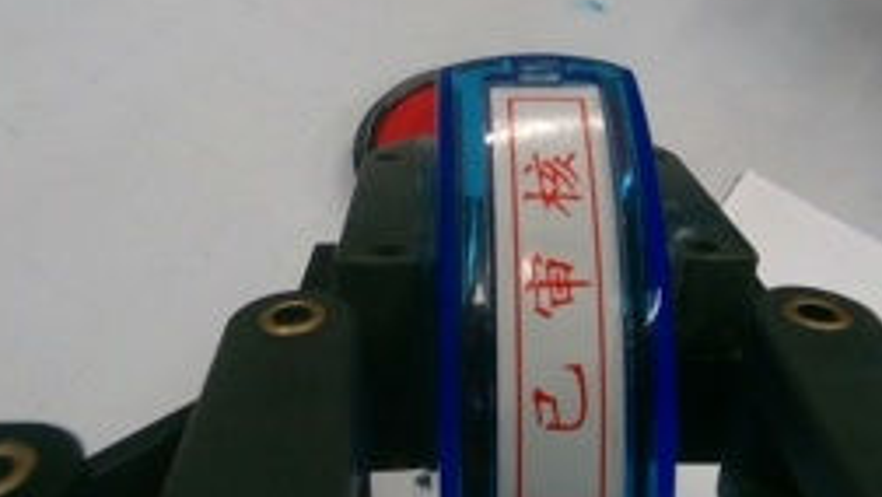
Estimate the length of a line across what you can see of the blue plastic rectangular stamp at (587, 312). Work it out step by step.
Real size ≈ 2.4 cm
Edge pixels: (442, 314), (670, 311)
Size in pixels = √((670 − 442)² + (314 − 311)²) = 228 px
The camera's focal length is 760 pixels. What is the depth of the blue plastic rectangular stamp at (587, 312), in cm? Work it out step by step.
Distance = focal length × real size / size in pixels = 760 × 2.4 / 228 = 8.0 cm
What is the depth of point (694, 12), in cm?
28.5
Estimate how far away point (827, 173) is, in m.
0.24
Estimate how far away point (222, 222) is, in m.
0.23
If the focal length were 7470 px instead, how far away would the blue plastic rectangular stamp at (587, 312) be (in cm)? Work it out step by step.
Distance = focal length × real size / size in pixels = 7470 × 2.4 / 228 = 78.6 cm
